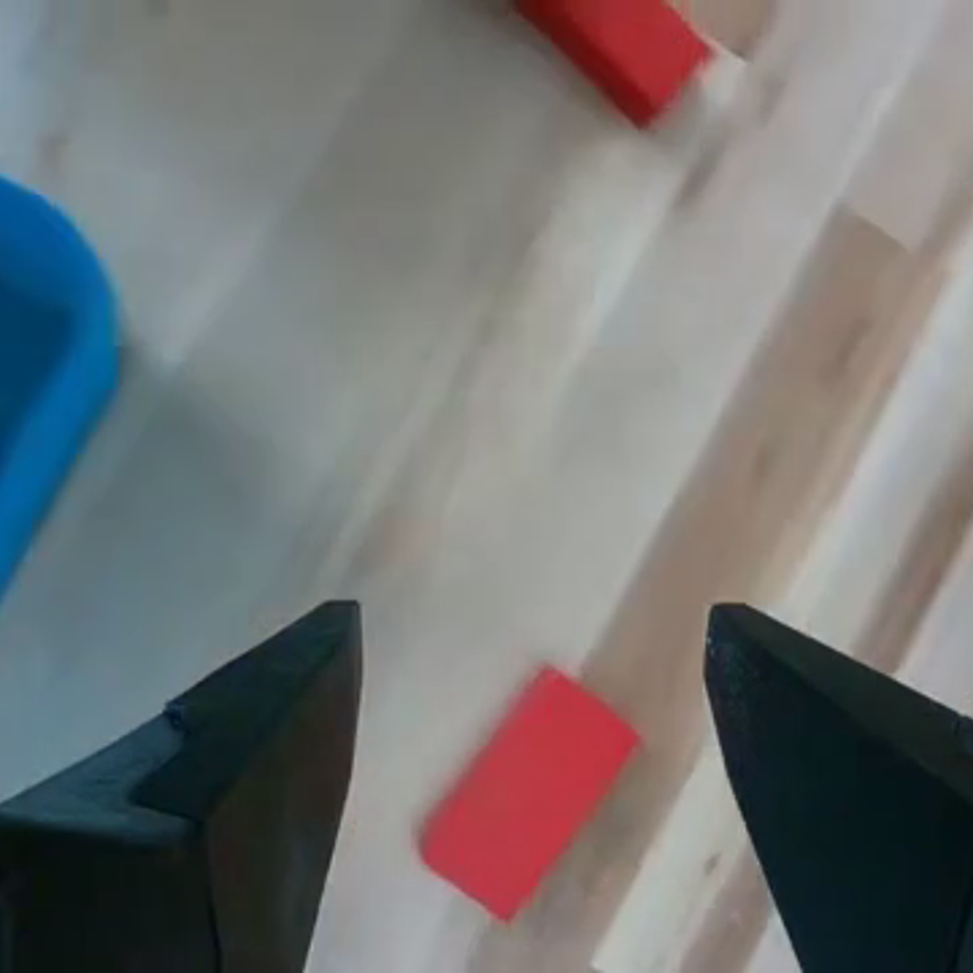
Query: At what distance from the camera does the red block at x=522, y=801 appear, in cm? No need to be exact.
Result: Roughly 23cm.
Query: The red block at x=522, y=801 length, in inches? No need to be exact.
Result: Roughly 2in.
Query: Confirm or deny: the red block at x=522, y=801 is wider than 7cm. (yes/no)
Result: No.
